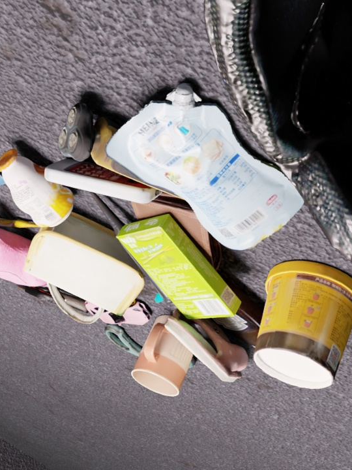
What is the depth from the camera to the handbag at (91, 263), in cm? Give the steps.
Edges: (35, 235), (143, 289)
Physical size across the line of sight ~ 17.5 cm
Apparent size = sqrt((143 - 35)**2 + (289 - 235)**2) = 121 px
Focal length ~ 600 px
Depth = focal length * physical size / apparent size = 600 * 17.5 / 121 = 86.8 cm
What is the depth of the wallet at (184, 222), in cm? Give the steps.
Edges: (131, 202), (221, 259)
Physical size across the line of sight ~ 13.0 cm
Apparent size = sqrt((221 - 131)**2 + (259 - 202)**2) = 107 px
Depth = focal length * physical size / apparent size = 600 * 13.0 / 107 = 72.9 cm
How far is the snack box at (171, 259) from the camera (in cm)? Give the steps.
Edges: (138, 220), (219, 318)
Physical size across the line of sight ~ 15.7 cm
Apparent size = sqrt((219 - 138)**2 + (318 - 220)**2) = 127 px
Depth = focal length * physical size / apparent size = 600 * 15.7 / 127 = 74.2 cm
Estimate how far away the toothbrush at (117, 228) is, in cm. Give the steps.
Edges: (97, 194), (162, 294)
Physical size across the line of sight ~ 15.4 cm
Apparent size = sqrt((162 - 97)**2 + (294 - 194)**2) = 119 px
Depth = focal length * physical size / apparent size = 600 * 15.4 / 119 = 77.6 cm
